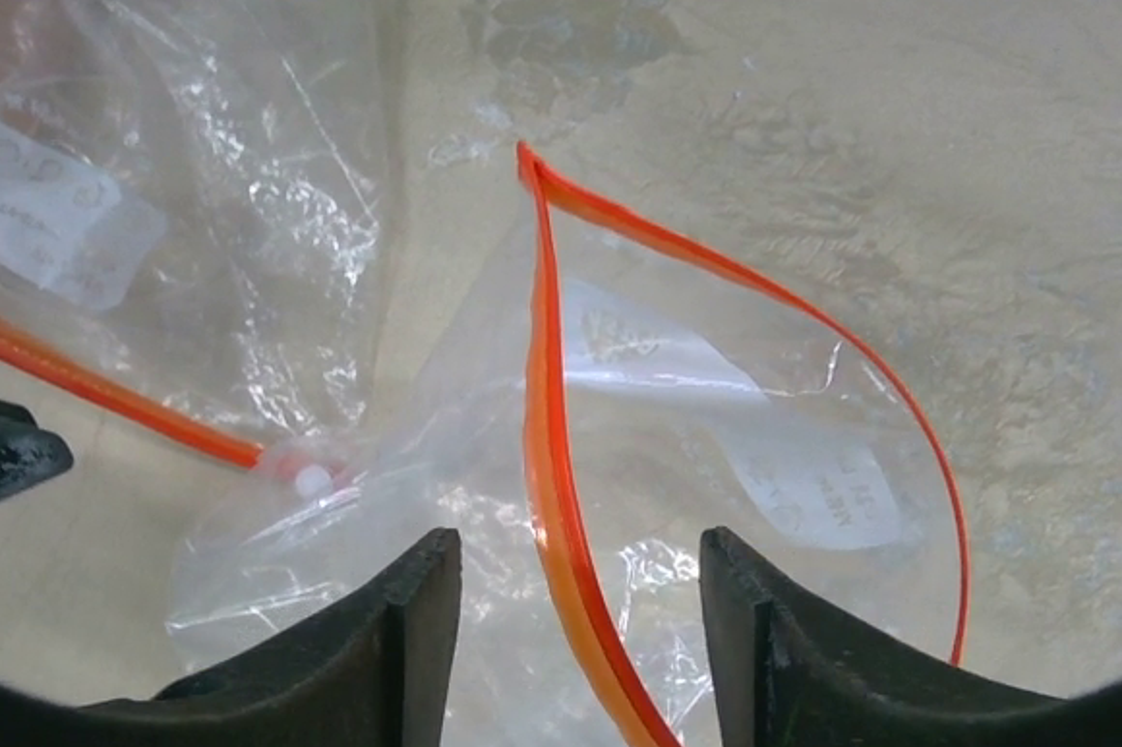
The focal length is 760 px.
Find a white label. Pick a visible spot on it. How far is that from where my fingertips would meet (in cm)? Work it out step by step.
Where the fingertips would meet: at (579, 542), depth ≈ 15.0 cm
White label: at (51, 217), depth ≈ 29.4 cm
Forward = object depth - fingertip depth = 29.4 - 15.0 = 14.4 cm
Right of the fingertips ≈ -20.8 cm
Down from the fingertips ≈ -11.1 cm
Distance = sqrt(forward^2 + right^2 + down^2) = sqrt(14.4^2 + (-20.8)^2 + (-11.1)^2) = 27.6 cm
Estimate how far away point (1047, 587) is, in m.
0.27
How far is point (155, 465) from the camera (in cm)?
37.3
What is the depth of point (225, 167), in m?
0.36
